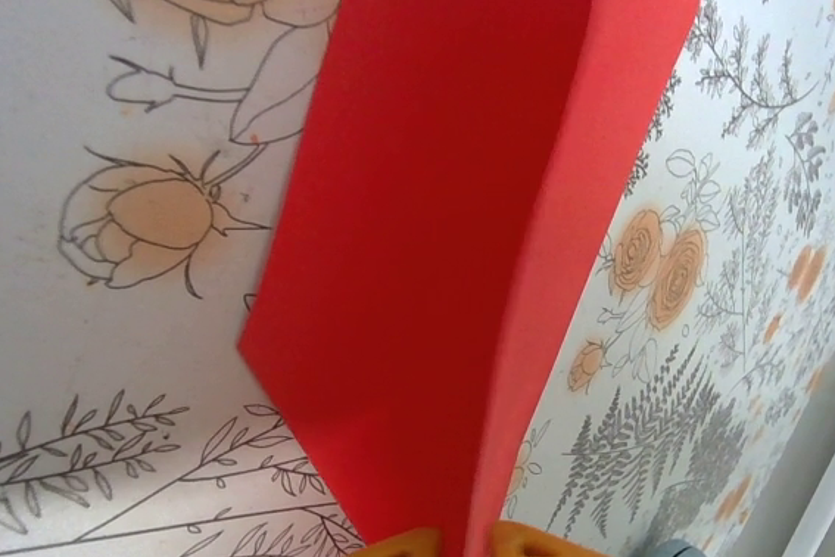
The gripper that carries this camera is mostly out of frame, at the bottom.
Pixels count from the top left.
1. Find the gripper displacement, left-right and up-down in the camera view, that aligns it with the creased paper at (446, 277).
Left: 0.003 meters, then up: 0.046 meters
